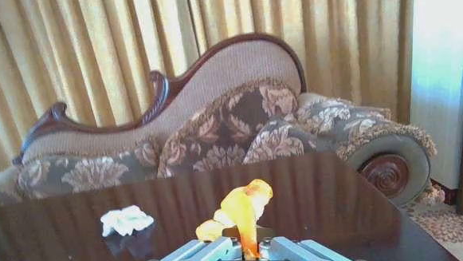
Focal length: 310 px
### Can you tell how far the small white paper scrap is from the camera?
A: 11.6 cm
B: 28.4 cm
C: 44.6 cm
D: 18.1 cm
C

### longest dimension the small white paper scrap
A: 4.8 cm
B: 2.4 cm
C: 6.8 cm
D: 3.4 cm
C

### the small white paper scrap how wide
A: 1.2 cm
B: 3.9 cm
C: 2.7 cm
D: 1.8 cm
B

